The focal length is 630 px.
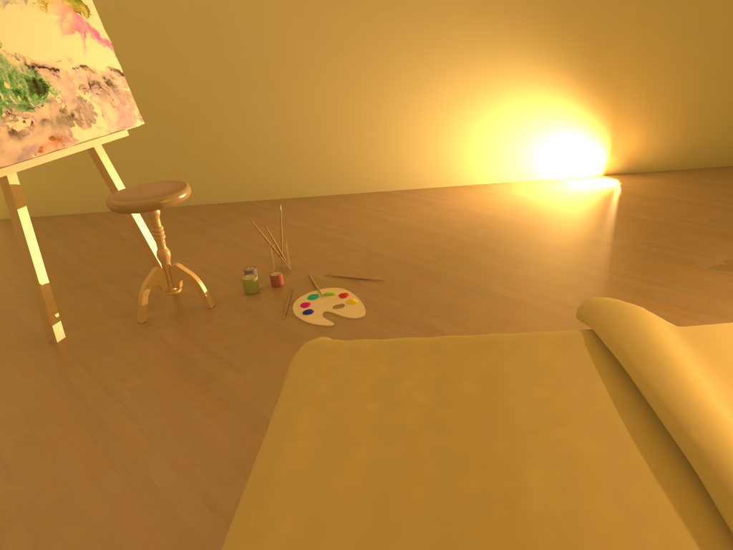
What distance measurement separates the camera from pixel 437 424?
124cm

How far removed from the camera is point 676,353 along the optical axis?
129cm

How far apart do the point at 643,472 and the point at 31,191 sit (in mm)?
4631

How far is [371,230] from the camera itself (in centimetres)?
361

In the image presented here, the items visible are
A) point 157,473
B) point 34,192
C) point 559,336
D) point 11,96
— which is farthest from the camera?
point 34,192

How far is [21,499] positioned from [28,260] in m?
1.18

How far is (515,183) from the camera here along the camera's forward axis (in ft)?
13.7

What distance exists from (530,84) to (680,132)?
39.4 inches

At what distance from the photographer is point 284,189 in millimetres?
4393

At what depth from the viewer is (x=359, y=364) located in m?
1.47

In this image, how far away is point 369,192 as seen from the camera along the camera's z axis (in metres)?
4.35

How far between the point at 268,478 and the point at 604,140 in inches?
142

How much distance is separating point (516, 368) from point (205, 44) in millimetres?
3421

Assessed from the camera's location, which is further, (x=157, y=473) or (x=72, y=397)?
(x=72, y=397)

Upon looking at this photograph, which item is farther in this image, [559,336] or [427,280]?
[427,280]

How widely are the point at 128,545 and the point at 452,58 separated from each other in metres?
3.31

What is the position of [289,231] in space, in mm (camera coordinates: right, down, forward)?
(-454, -256, 3747)

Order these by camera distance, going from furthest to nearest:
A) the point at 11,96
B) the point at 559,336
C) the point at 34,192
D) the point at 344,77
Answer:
the point at 34,192 > the point at 344,77 > the point at 11,96 > the point at 559,336

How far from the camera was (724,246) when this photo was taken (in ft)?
9.57

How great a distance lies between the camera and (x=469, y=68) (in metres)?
3.97

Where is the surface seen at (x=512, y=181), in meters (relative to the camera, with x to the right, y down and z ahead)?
(0.97, -0.62, 4.23)

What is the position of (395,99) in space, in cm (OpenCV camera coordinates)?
(19, -113, 409)

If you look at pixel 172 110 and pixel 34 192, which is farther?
pixel 34 192
